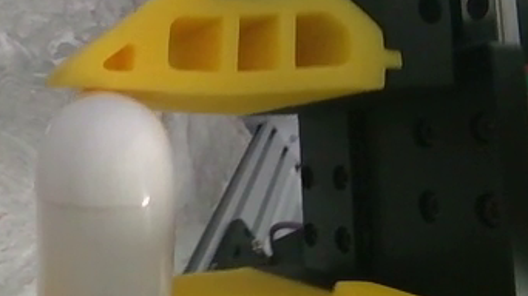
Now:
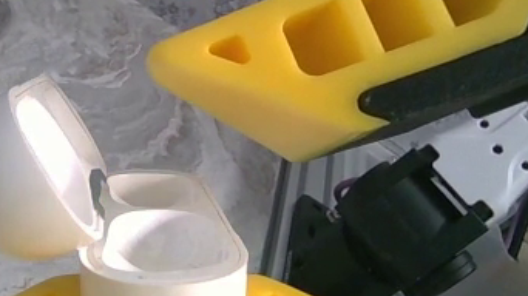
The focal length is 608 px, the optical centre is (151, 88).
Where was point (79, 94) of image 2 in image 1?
hidden
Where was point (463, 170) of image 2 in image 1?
hidden
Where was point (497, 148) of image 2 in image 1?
hidden
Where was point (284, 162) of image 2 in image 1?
[232, 184]
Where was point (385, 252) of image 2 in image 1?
hidden
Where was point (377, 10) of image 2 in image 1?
moved
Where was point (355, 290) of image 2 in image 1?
out of view
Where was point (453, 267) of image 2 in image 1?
out of view
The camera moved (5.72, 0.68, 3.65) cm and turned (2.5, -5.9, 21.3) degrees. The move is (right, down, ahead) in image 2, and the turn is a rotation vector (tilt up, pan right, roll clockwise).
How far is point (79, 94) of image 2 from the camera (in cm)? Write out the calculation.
Same point in image 1: hidden, so can't triangulate
Estimated depth ≈ 52.1 cm
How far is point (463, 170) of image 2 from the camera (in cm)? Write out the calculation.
Same point in image 1: hidden, so can't triangulate
Estimated depth ≈ 38.5 cm
